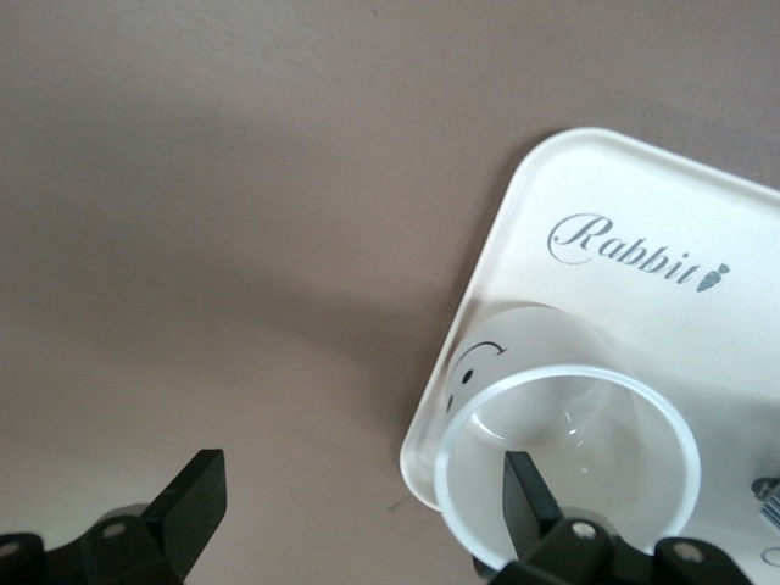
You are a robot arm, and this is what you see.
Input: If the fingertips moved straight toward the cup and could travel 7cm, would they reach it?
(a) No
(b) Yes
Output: a
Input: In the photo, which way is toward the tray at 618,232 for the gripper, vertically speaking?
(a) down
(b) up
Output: b
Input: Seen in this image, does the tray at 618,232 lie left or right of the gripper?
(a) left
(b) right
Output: b
